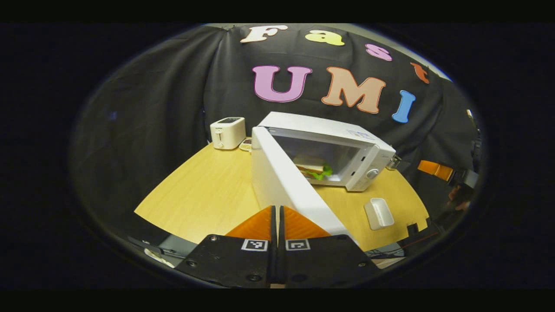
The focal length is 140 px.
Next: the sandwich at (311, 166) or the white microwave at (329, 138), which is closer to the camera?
white microwave

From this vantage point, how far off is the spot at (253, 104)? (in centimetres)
72.1

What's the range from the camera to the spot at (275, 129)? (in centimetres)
32.6

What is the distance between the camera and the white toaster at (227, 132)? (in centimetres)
57.9

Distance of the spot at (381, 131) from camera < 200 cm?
yes

